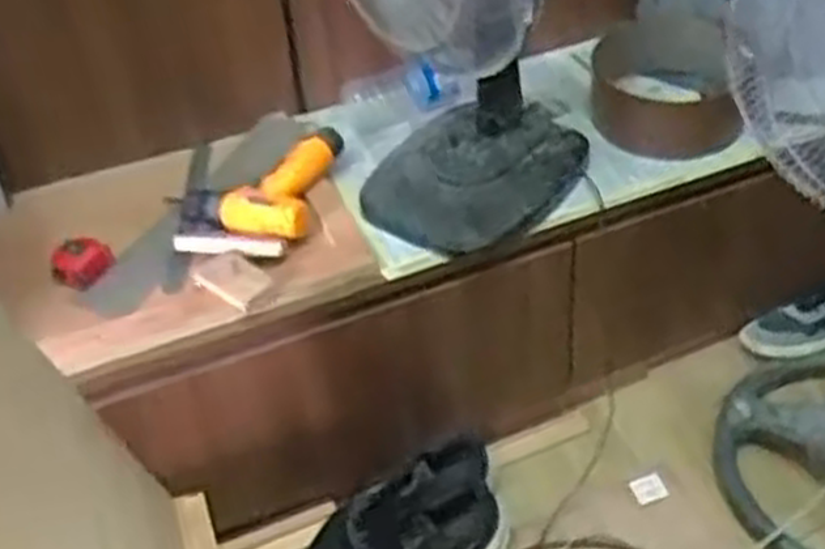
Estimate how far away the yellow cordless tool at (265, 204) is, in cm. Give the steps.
Opposite edges: (172, 239), (334, 163)
Real span across the line of sight ≈ 24.6 cm
Span in the image = sqrt((334 - 172)^2 + (239 - 163)^2) = 179 px
Focal length ≈ 1030 px
Distance = focal length * real span / span in the image = 1030 * 24.6 / 179 = 141.6 cm
